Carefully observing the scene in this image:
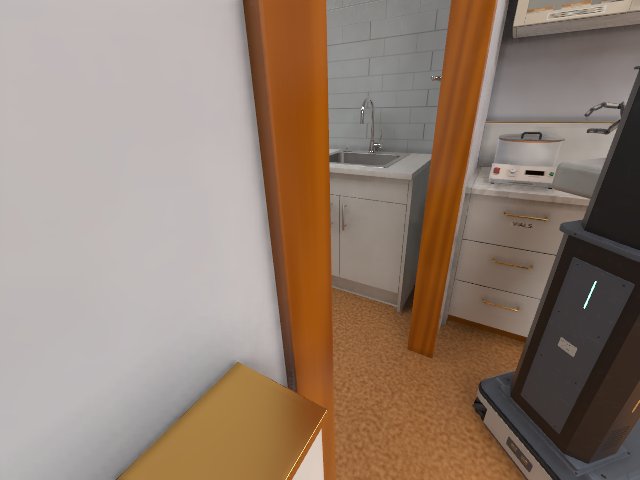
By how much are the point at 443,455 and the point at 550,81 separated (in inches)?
73.13

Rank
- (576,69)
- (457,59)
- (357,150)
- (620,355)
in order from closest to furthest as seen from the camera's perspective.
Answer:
1. (620,355)
2. (457,59)
3. (576,69)
4. (357,150)

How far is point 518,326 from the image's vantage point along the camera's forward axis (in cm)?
154.7

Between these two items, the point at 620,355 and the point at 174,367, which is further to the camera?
the point at 620,355

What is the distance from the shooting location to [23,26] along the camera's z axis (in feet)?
0.25

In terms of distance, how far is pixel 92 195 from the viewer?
0.10 metres

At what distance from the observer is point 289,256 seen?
0.606 ft

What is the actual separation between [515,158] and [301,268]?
158.8 centimetres

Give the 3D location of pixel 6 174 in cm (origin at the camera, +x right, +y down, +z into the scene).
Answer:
(-8.3, -1.7, 7.8)

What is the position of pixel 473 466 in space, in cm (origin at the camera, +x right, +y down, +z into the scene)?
(57.5, 84.8, 109.7)

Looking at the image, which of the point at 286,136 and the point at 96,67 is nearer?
the point at 96,67

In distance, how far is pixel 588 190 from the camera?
0.84 m

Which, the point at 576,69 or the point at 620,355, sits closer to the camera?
the point at 620,355

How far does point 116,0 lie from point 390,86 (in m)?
2.13

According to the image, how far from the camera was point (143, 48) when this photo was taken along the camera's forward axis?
10.0 centimetres

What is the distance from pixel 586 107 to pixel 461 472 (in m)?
1.80

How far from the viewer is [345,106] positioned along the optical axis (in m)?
2.13

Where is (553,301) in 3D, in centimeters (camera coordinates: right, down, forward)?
(67.1, 17.7, 84.2)

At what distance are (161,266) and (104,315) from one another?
0.084 feet

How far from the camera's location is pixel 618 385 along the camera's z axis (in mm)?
729

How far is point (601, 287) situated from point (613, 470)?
1.935 ft

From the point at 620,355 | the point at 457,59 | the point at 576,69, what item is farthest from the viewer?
the point at 576,69

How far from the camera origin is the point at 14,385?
0.09 metres
